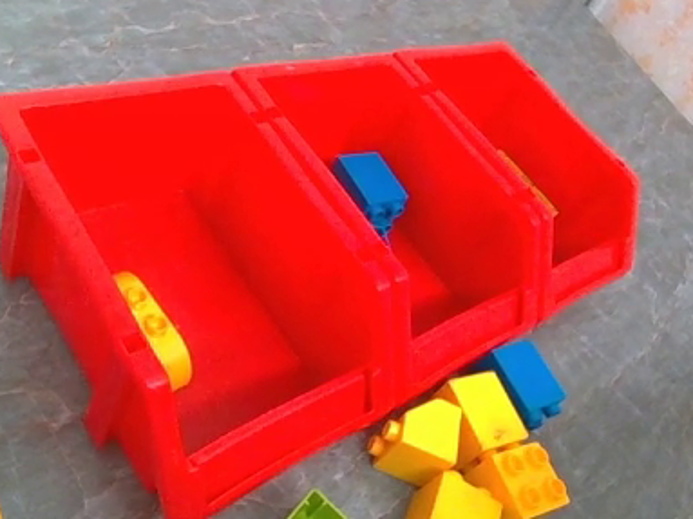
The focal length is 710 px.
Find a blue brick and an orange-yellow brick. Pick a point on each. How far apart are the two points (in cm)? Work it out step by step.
Blue brick: at (536, 393), depth ≈ 37.4 cm
Orange-yellow brick: at (516, 474), depth ≈ 32.5 cm
Gap across the image ≈ 3.6 cm
Depth gap = 37.4 − 32.5 = 4.9 cm
Straight-line distance = √(gap across the image² + depth gap²) = √(3.6² + 4.9²) = 6.1 cm
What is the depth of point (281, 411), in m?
0.290
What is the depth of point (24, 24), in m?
0.430
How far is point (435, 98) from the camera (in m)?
0.421
